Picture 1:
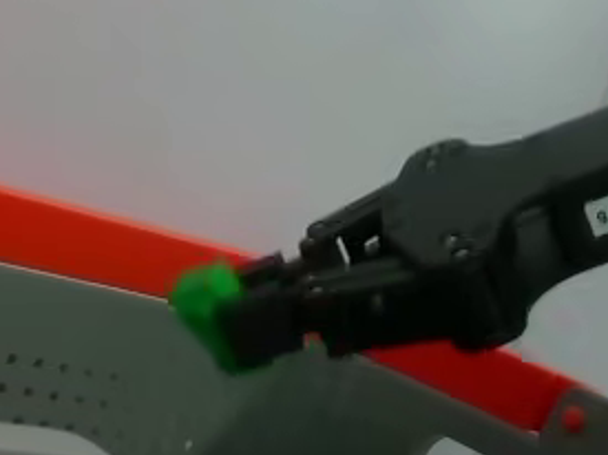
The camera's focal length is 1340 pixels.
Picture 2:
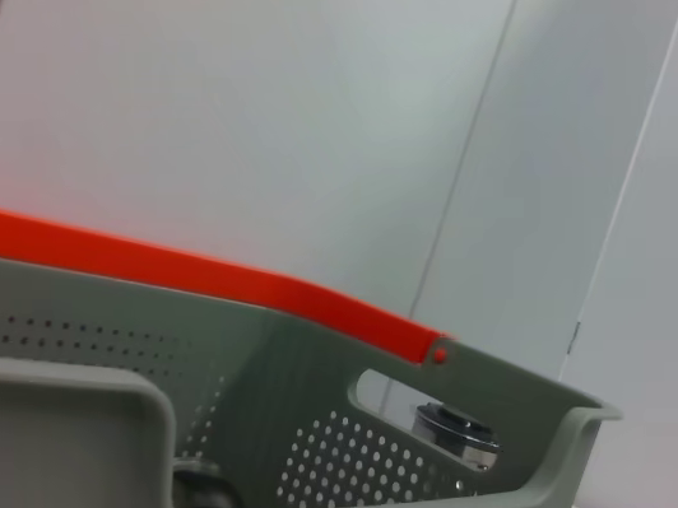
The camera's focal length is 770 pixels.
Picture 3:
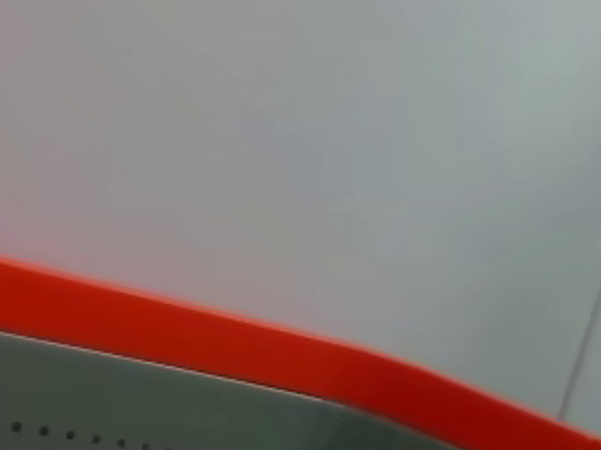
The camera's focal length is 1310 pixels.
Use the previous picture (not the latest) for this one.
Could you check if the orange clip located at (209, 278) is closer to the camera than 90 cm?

Yes.

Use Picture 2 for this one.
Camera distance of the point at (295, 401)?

52 cm.

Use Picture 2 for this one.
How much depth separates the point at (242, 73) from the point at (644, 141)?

48 cm.

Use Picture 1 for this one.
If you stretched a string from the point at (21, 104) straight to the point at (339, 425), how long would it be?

17 cm.

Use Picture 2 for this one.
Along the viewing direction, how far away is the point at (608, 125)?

90 cm.

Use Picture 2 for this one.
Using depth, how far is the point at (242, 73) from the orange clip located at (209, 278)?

13 cm.

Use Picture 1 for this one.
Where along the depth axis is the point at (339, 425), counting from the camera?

51 cm.

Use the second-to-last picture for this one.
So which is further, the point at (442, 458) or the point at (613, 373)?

The point at (613, 373).

